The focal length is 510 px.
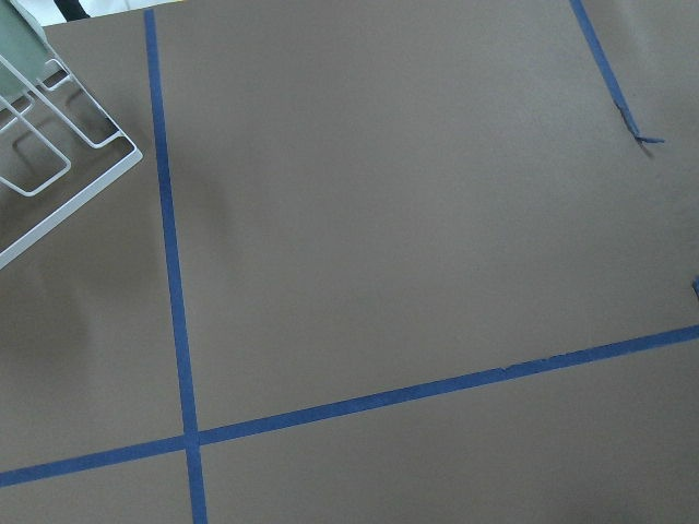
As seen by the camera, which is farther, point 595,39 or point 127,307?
point 595,39

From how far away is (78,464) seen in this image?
0.363 metres

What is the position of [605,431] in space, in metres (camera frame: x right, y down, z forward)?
(0.183, 0.120, 0.364)

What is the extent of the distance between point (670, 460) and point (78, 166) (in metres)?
0.513

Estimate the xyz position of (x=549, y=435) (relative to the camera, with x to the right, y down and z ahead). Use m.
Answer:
(0.143, 0.122, 0.364)

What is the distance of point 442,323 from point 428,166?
134 millimetres

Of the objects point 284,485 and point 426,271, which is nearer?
point 284,485

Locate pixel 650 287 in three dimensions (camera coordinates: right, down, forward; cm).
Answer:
(23.3, 1.8, 39.4)

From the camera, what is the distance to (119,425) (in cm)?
37.1

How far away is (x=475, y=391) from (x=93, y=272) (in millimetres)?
311

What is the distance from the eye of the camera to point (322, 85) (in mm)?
454

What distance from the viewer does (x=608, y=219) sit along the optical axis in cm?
41.1

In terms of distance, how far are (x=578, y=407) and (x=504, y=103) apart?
0.259 metres

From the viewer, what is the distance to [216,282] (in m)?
0.402

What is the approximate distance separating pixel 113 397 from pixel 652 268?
1.396 ft

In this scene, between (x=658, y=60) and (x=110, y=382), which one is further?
(x=658, y=60)

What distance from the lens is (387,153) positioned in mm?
433

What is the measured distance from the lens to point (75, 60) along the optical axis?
465 mm

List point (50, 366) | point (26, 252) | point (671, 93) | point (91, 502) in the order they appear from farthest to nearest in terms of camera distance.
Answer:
point (671, 93), point (26, 252), point (50, 366), point (91, 502)

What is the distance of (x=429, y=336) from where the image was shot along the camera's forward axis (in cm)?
38.6

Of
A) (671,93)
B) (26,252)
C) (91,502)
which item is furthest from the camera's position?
(671,93)

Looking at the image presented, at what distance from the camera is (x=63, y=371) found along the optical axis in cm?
38.3

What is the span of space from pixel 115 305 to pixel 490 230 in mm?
303
